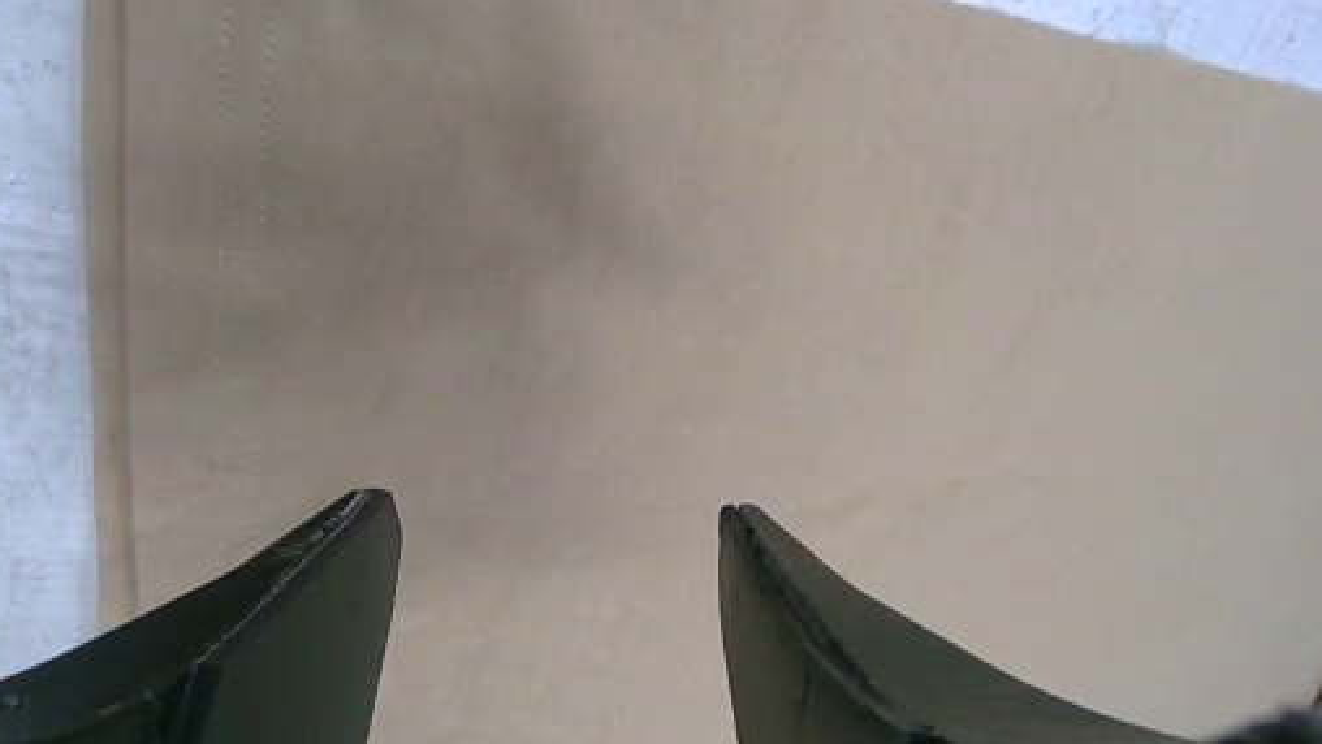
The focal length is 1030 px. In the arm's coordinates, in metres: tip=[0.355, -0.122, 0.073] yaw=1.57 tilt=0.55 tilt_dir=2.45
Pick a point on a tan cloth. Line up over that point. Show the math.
Tan cloth: at (573, 225)
Where the gripper would land: (455, 363)
Gap right in the image ≈ 0.024 m
Gap up in the image ≈ 0.025 m
Image right, in the arm's axes = (cos(yaw), sin(yaw)) = (cos(1.57), sin(1.57)) = (0.001, 1.000)
Image up, in the arm's axes = (-sin(yaw), cos(yaw)) = (-1.000, 0.001)
Move = gap right · image right + gap up · image up = 0.024 · (0.001, 1.000) + 0.025 · (-1.000, 0.001) = (-0.025, 0.024) m
New position = tip + move = (0.355, -0.122) + (-0.025, 0.024) = (0.330, -0.098) m
Distance to move = √((-0.025)² + 0.024²) = 0.035 m
Lined up to begin with (within 0.02 m)? 0.035 ≥ 0.02, so no
